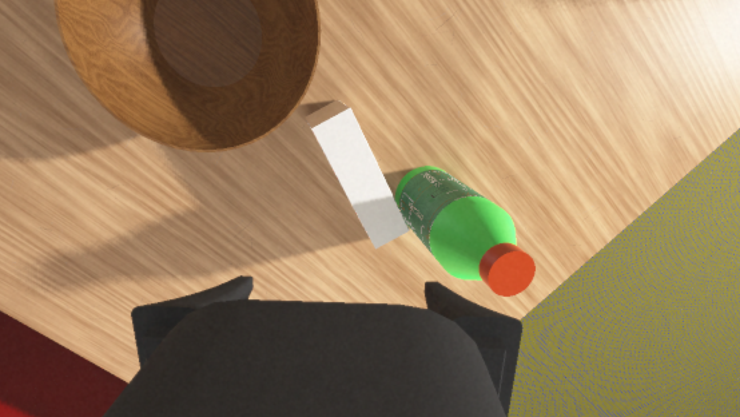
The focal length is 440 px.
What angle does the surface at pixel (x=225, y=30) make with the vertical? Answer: 90 deg.
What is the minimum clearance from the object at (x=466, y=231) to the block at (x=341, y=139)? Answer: 0.5 cm.
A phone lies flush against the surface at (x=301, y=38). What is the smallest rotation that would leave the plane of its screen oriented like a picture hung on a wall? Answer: 26 deg.
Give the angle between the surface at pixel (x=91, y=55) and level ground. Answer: 71 deg.
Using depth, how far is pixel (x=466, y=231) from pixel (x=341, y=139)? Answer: 10.8 cm.
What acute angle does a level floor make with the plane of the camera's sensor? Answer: 22 deg.
